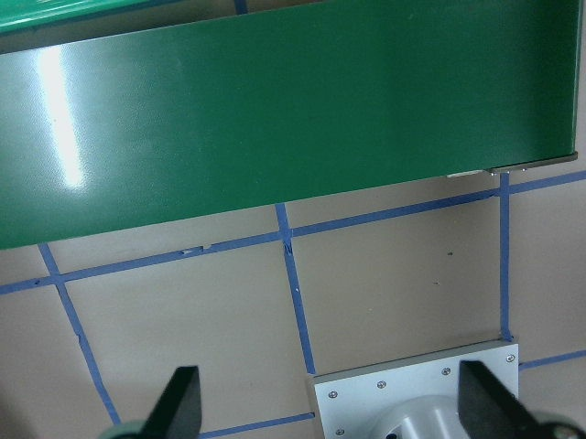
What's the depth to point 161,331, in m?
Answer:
0.479 m
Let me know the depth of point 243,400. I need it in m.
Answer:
0.521 m
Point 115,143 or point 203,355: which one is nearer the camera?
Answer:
Point 115,143
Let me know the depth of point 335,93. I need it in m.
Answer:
0.334 m
